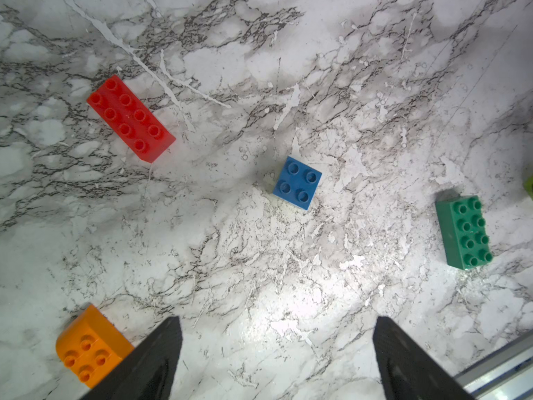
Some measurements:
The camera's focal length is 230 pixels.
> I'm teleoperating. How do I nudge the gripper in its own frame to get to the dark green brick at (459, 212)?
You'd move 0.172 m to the right, 0.022 m down and 0.124 m forward.
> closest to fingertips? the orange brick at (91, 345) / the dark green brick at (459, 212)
Closer one's the orange brick.
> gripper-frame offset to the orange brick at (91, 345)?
The fingertips will meet the orange brick at (91, 345) after a gripper-frame move of 0.143 m to the left, 0.092 m down and 0.051 m forward.
